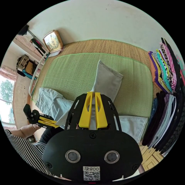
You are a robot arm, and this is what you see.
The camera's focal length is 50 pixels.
I need to know: is the mat at [77, 69] over 20 in from the camera?
No
i need the depth for the spot at [73, 63]
16.1 in
Find how much deeper the spot at [65, 85] is than the spot at [141, 95] in this image.
4.9 in
Which is further off, the spot at [119, 89] or the spot at [61, 98]?
The spot at [61, 98]
what depth is the spot at [49, 89] at
15.8 in
Please give distance of the mat at [77, 69] from the spot at [61, 98].
10.0 in
Estimate how far from the lens the spot at [104, 58] is.
14.0 in
